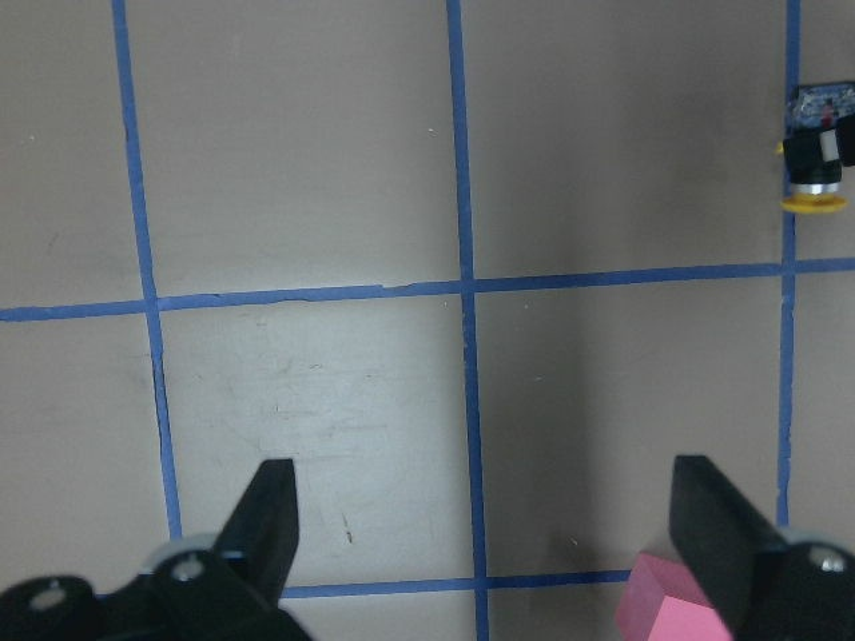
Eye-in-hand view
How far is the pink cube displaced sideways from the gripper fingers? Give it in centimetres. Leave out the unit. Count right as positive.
13.8
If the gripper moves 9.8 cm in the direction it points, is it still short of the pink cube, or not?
yes
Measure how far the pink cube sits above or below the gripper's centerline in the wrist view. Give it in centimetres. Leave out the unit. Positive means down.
21.3
